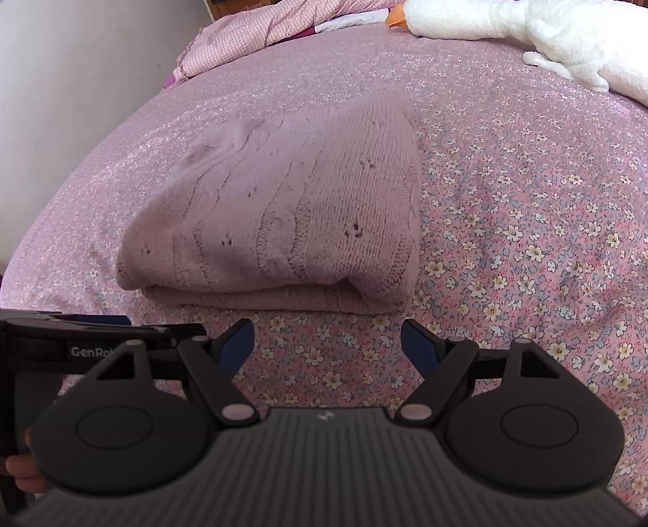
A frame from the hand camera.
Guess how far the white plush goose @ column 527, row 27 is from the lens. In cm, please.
30.7 cm
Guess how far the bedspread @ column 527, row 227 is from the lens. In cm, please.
17.4 cm
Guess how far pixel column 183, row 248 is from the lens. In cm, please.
18.7 cm
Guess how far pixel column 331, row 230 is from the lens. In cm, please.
15.0 cm
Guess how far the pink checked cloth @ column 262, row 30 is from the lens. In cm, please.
87.7 cm
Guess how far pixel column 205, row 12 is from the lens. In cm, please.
239.7 cm
